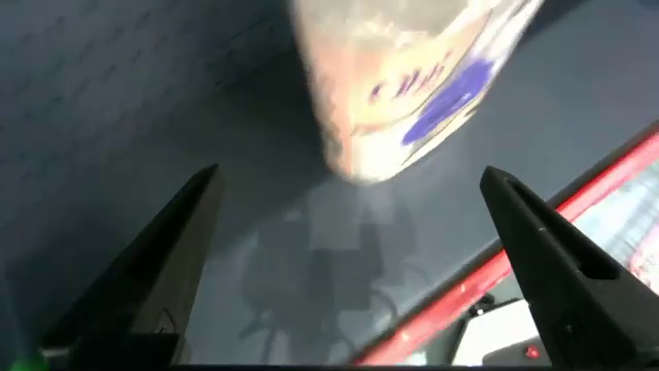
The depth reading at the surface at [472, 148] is 32.1 cm.
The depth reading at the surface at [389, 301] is 28.2 cm.
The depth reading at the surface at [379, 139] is 22.9 cm.
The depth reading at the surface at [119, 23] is 27.5 cm.
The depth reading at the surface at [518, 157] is 31.1 cm.
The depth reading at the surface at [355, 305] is 28.5 cm.
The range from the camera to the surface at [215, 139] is 36.2 cm.
